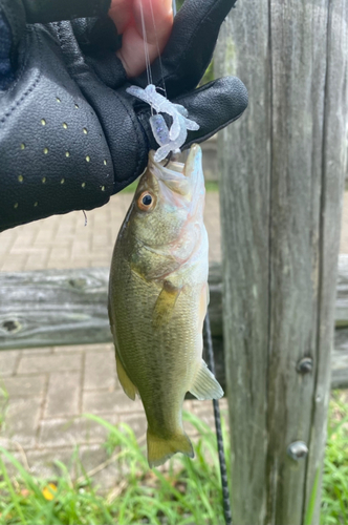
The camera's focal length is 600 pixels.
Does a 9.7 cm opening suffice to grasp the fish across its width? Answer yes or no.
yes
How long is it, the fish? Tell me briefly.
Around 16.1 cm, longest side.
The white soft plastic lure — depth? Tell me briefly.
Maybe 29.1 cm.
